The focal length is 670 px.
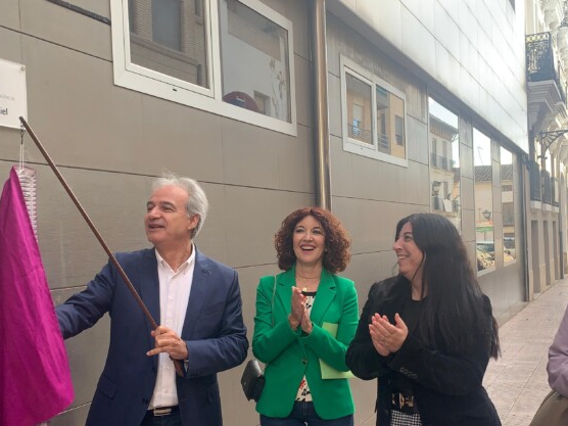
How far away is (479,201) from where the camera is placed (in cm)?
1265

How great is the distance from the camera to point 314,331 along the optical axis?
9.90ft

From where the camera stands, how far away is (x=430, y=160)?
9.07 m

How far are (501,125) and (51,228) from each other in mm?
13036

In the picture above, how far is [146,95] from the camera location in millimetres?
3594

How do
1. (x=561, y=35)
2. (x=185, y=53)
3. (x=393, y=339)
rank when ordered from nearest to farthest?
1. (x=393, y=339)
2. (x=185, y=53)
3. (x=561, y=35)

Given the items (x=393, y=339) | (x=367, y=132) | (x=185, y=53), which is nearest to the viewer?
(x=393, y=339)

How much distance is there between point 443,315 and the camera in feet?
8.50

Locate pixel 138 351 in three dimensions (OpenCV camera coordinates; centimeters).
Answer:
(-58, 55, 266)

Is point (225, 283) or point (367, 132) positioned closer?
point (225, 283)

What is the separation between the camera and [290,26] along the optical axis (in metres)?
5.32

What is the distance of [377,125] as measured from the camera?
7.12 metres

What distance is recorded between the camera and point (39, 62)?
2.92 metres

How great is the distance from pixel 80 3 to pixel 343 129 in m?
3.25

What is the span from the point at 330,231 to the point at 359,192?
3.12 meters

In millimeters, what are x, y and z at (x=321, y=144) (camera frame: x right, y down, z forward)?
(305, -555, 5495)

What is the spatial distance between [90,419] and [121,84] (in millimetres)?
1634

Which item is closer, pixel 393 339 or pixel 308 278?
pixel 393 339

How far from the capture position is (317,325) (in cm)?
313

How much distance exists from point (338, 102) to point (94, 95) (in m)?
3.14

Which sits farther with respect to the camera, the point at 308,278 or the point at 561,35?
the point at 561,35

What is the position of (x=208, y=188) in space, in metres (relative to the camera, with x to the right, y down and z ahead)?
(-0.45, -0.15, 4.09)

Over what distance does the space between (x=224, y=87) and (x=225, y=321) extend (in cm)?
197
